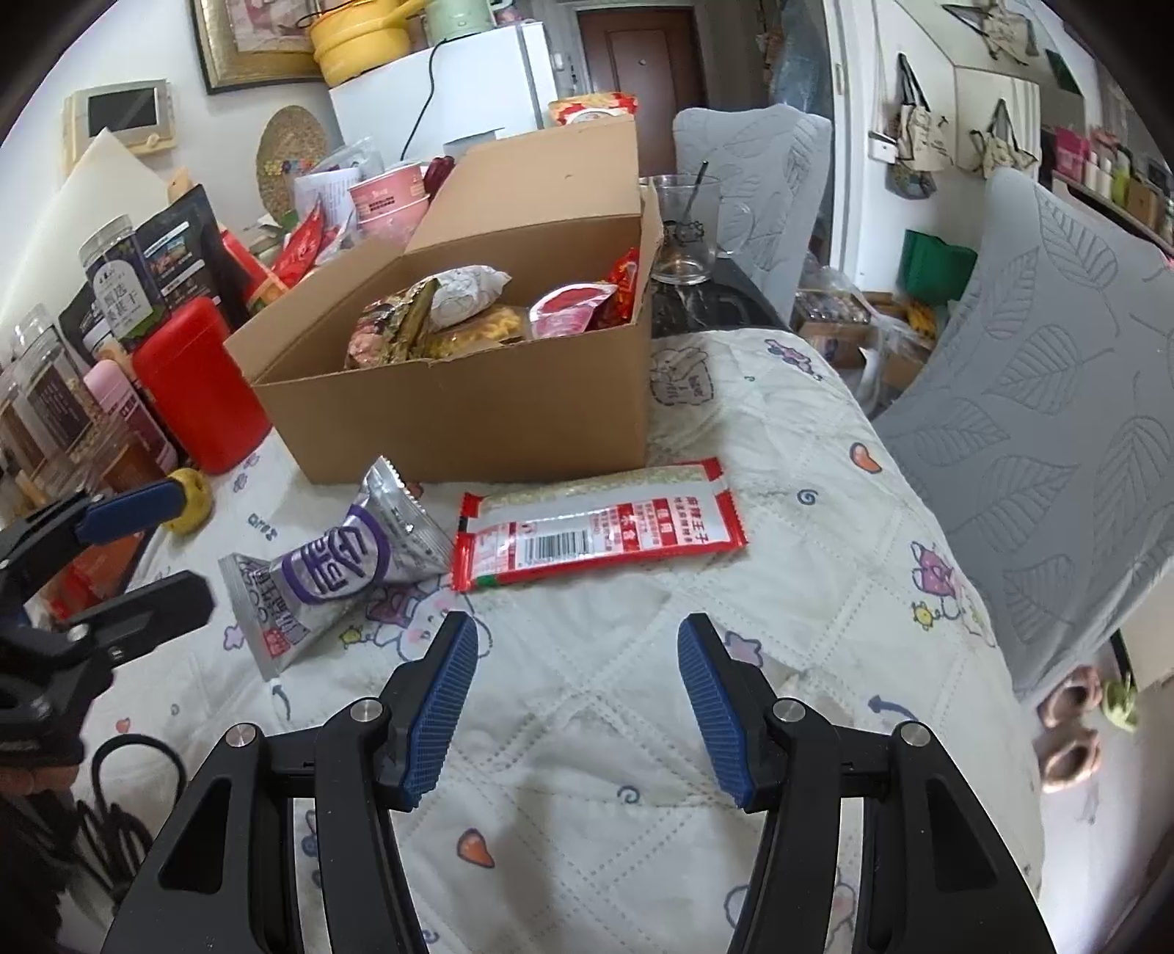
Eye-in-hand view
Figure out the length of the flat red snack pack. I need it in centimetres.
Answer: 13.6
What depth would a depth sensor at the camera report for the flat red snack pack? I need it in centimetres.
Answer: 20.4
What depth would a depth sensor at the camera report for the open cardboard box? I need it in centimetres.
Answer: 21.2
